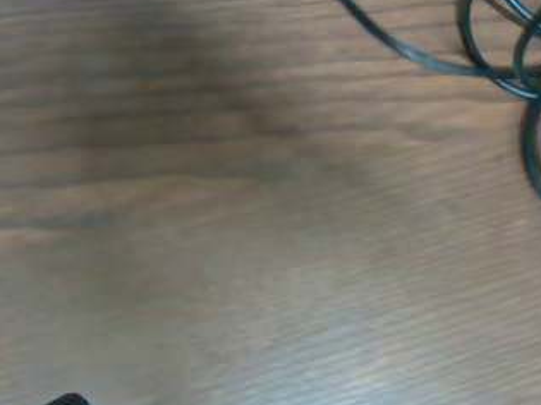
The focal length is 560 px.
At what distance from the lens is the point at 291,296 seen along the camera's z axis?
260 mm

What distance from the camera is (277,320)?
0.258 metres

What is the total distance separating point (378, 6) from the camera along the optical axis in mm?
295

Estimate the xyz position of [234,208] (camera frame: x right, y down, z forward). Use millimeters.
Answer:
(-16, 3, 267)

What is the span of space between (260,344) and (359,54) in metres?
0.154

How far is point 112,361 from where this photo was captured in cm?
24.9

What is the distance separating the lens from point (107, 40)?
0.278m

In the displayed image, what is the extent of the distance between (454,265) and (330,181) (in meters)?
0.075

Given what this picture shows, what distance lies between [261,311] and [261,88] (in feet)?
0.354

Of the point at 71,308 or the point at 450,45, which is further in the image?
the point at 450,45

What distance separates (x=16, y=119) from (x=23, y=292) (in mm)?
76

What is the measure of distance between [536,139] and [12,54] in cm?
26.0

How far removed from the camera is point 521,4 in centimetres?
30.0

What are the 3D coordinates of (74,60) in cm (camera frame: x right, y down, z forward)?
(-8.7, -6.4, 27.4)

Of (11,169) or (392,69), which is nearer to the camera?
(11,169)

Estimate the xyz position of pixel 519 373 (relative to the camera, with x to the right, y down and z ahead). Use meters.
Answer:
(0.125, 0.086, 0.261)

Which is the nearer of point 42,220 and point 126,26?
point 42,220

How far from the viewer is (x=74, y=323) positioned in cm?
25.1

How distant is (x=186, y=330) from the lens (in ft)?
0.833

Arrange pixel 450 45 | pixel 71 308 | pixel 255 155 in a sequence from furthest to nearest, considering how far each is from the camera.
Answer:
pixel 450 45, pixel 255 155, pixel 71 308

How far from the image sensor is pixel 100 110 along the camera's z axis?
271mm

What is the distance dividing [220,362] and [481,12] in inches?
9.07

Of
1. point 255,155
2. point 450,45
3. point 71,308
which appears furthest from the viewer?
point 450,45
